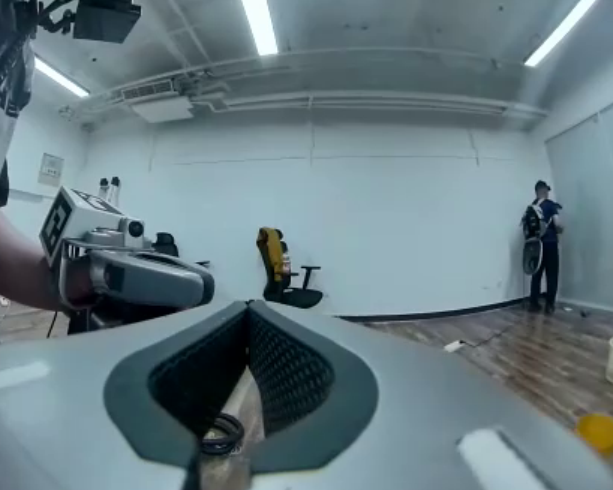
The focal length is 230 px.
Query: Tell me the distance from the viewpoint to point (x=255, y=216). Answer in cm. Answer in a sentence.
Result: Seen from the camera, point (x=255, y=216) lies at a depth of 308.6 cm.
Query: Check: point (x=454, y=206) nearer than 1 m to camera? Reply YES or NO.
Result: NO.
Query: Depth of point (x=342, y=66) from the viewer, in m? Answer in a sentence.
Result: The distance from the camera to point (x=342, y=66) is 2.598 m.
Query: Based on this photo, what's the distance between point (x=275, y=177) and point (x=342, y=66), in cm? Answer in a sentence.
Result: Point (x=342, y=66) lies at a distance from point (x=275, y=177) of about 187.7 cm.
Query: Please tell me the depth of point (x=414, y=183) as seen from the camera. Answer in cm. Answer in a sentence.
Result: Looking through the camera, point (x=414, y=183) is about 308.3 cm away.
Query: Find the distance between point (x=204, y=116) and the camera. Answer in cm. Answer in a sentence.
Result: The camera is separated from point (x=204, y=116) by 299.7 cm.
